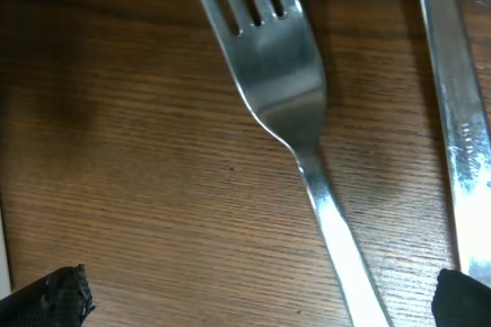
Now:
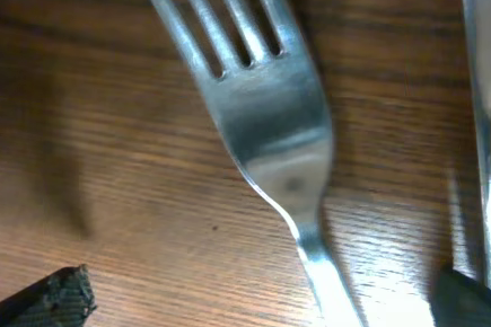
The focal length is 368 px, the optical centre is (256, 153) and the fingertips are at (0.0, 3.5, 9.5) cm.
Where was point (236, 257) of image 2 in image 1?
[249, 194]
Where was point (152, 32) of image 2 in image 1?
[180, 4]
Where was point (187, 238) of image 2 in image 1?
[208, 180]
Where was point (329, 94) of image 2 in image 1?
[321, 49]
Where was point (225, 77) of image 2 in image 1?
[241, 35]
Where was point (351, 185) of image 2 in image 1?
[341, 124]
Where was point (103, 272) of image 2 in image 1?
[134, 217]
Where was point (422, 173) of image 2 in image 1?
[396, 110]
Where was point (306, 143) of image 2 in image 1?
[305, 91]
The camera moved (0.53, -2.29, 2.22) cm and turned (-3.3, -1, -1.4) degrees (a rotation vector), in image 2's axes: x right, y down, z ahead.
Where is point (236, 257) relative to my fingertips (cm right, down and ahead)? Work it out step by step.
Match in image 1: (249, 194)
Lens distortion: small
Corrected for the turn = (249, 194) rotated by (3.3, 1, 1.4) degrees = (255, 173)
Parallax in y = 173 - 257 = -84 px
Pixels from centre = 173 - 153 = 20 px
Depth = (focal length * move down - pixels from centre * move ahead) / parallax = (368 * (-2.29) - 20 * 2.22) / (-84) = (-842.72 - 44.4) / (-84) = -887.12 / (-84) = 10.6 cm
Right of the camera = (x - centre x) * depth / focal length = (236 - 256) * 10.6 / 368 = -0.6 cm
Down from the camera = (y - centre y) * depth / focal length = (257 - 153) * 10.6 / 368 = 3.0 cm
Offset = (right, down, depth) - fingertips = (-0.6, 3.0, 10.6) - (0.0, 3.5, 9.5) = (-0.6, -0.5, 1.1) cm
Between the fingers? maybe
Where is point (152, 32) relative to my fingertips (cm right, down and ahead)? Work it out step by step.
Match in image 1: (180, 4)
Lens distortion: small
Corrected for the turn = (180, 4) rotated by (3.3, 1, 1.4) degrees = (189, -23)
Parallax in y = -23 - 32 = -55 px
Pixels from centre = -23 - 153 = -176 px
Depth = (focal length * move down - pixels from centre * move ahead) / parallax = (368 * (-2.29) - (-176) * 2.22) / (-55) = (-842.72 - (-390.72)) / (-55) = -452 / (-55) = 8.2 cm
Right of the camera = (x - centre x) * depth / focal length = (152 - 256) * 8.2 / 368 = -2.3 cm
Down from the camera = (y - centre y) * depth / focal length = (32 - 153) * 8.2 / 368 = -2.7 cm
Offset = (right, down, depth) - fingertips = (-2.3, -2.7, 8.2) - (0.0, 3.5, 9.5) = (-2.3, -6.2, -1.3) cm
Between the fingers? no
